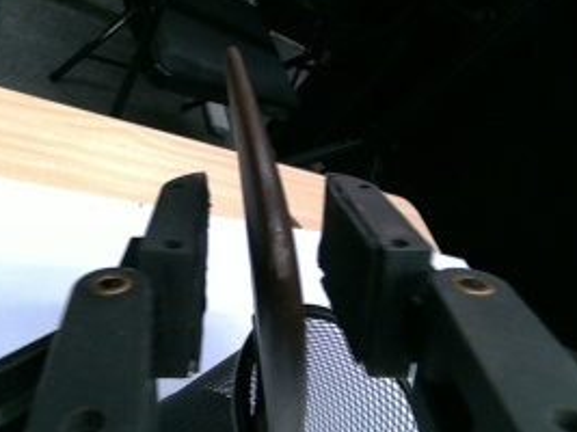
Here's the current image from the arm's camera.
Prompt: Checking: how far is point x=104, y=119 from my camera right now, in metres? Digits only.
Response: 0.348

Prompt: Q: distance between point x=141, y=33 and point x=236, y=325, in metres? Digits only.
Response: 0.737

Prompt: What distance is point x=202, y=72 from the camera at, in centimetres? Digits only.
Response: 89.7

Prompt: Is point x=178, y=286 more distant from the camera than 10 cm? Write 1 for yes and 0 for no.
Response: 0

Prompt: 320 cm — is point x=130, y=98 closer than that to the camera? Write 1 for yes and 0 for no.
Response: 1

